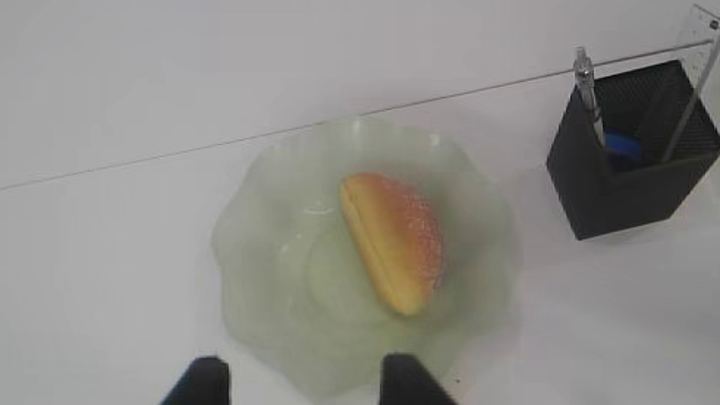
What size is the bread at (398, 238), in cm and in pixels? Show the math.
Real span ≈ 10.6 cm
Opposite edges: (372, 173), (426, 306)
Span in the image = √((426 - 372)² + (306 - 173)²) = 144 px
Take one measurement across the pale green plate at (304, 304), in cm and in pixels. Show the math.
Real span ≈ 21.6 cm
Opposite edges: (221, 279), (511, 225)
Span in the image = √((511 - 221)² + (279 - 225)²) = 295 px
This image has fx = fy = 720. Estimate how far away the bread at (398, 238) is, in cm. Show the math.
Distance from the camera = focal length · real span / span in the image = 720 · 10.6 / 144 = 53.0 cm
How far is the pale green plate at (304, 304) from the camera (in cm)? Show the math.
Distance from the camera = focal length · real span / span in the image = 720 · 21.6 / 295 = 52.7 cm
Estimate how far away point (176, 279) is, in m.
0.59
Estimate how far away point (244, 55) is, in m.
0.68
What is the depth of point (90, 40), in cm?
71.8
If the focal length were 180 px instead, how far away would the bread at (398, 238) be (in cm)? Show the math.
Distance from the camera = focal length · real span / span in the image = 180 · 10.6 / 144 = 13.2 cm
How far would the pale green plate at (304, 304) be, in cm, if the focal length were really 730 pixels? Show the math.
Distance from the camera = focal length · real span / span in the image = 730 · 21.6 / 295 = 53.5 cm
